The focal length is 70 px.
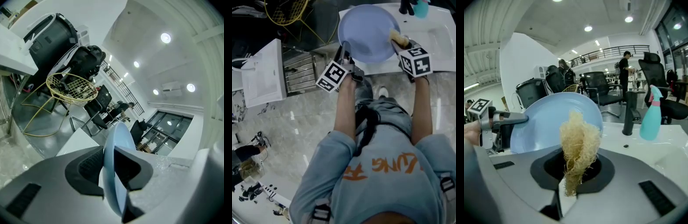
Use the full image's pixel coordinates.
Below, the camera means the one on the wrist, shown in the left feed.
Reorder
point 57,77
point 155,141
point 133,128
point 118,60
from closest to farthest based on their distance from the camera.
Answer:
point 57,77
point 133,128
point 155,141
point 118,60

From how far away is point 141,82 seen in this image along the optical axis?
5.556 m

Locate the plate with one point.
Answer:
[108, 168]

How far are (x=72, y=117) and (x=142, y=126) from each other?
144.7 centimetres

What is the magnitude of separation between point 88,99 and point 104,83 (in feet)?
17.104

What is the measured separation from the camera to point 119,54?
4.752 m

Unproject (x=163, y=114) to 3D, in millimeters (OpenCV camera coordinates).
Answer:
(4245, 178, 4777)

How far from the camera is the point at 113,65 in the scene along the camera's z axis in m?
5.325

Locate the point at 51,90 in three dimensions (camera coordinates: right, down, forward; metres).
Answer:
(-0.428, -0.160, 0.358)

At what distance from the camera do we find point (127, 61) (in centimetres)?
499.3

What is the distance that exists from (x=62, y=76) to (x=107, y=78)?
5.007 meters

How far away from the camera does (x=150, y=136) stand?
4.227 meters

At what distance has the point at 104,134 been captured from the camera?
2.260m

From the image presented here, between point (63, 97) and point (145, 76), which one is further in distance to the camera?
point (145, 76)

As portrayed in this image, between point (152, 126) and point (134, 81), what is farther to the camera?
point (134, 81)

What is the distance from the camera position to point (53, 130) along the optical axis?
60.5 cm

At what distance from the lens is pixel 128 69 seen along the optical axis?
5409 mm

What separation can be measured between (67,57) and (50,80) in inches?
28.79
